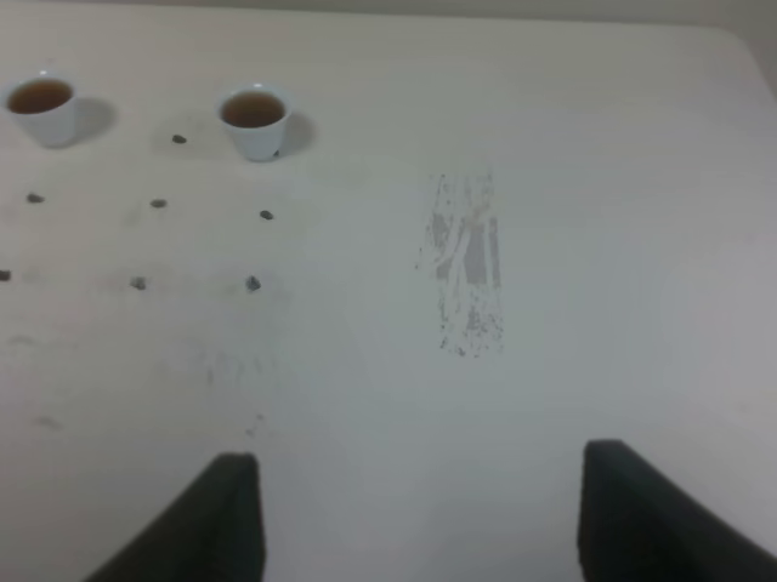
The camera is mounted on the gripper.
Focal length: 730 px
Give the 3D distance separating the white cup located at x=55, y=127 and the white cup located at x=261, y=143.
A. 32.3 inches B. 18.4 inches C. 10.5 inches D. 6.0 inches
D
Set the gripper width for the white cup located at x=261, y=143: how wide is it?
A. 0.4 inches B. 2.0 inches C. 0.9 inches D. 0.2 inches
B
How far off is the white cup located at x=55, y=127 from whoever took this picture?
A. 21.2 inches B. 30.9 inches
A
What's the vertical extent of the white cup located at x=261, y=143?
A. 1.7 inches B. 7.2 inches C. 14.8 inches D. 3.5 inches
A
